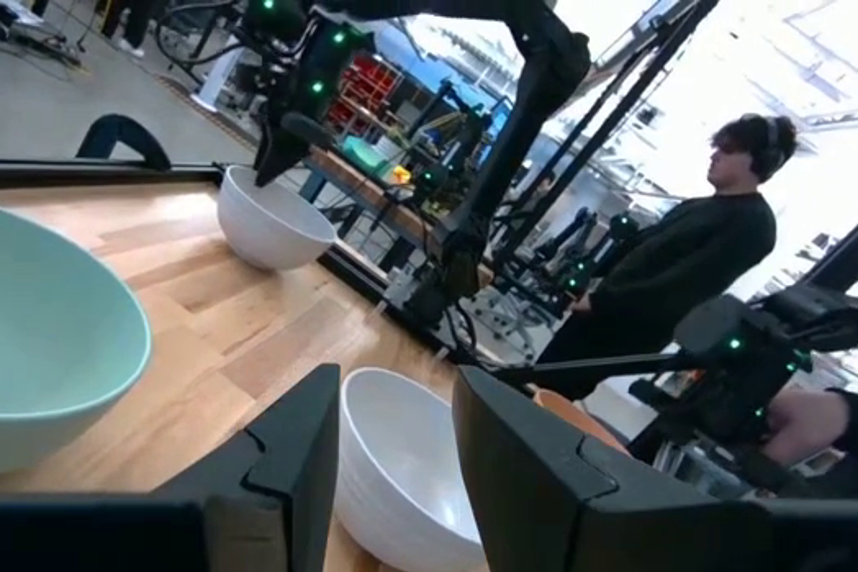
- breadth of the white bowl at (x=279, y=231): 127 mm
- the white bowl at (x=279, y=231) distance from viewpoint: 574 mm
